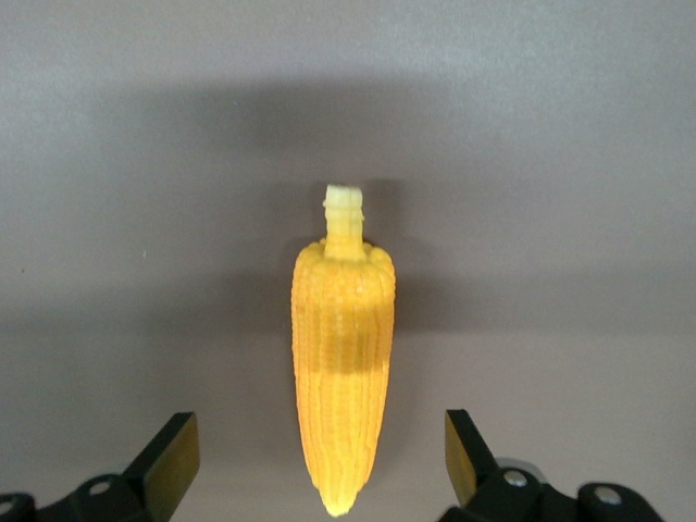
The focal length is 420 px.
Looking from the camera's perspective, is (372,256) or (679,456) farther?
(679,456)

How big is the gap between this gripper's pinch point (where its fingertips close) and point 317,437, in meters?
0.077

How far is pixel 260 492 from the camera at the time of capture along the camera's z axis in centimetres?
30.5

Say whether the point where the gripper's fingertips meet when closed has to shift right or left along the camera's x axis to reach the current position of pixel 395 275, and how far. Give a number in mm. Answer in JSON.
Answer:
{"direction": "right", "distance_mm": 35}

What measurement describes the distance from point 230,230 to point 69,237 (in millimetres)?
97

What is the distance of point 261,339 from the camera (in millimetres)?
255

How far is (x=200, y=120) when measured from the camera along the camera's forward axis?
20.9 centimetres

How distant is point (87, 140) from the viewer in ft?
0.718

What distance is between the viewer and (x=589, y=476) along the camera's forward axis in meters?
0.270

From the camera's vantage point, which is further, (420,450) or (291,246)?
(420,450)

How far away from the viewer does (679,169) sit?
196 millimetres

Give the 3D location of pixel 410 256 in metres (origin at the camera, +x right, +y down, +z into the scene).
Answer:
(0.032, -0.004, 0.226)

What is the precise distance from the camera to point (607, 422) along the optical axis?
0.830ft

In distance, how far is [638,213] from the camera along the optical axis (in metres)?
0.206

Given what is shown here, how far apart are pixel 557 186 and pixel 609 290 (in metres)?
0.066

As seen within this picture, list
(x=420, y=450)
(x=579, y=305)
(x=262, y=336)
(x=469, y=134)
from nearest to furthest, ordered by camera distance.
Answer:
(x=469, y=134), (x=579, y=305), (x=262, y=336), (x=420, y=450)

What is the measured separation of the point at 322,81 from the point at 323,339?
12.2 centimetres

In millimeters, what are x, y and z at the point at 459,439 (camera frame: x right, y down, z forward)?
(33, 54, 128)

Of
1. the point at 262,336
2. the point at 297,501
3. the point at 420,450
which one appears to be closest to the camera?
the point at 262,336

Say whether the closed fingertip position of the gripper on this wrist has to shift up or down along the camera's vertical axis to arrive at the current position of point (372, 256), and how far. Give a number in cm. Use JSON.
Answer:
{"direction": "up", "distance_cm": 6.3}

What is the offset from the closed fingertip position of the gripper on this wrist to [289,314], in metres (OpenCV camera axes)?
(-0.025, -0.029, 0.083)

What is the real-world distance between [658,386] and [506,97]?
188 millimetres

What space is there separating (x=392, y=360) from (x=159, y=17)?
215 mm

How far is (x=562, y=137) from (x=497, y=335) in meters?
0.110

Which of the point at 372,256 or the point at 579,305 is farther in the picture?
the point at 579,305

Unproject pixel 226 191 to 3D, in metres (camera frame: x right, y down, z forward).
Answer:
(-0.065, -0.037, 0.222)

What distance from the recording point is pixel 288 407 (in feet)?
0.894
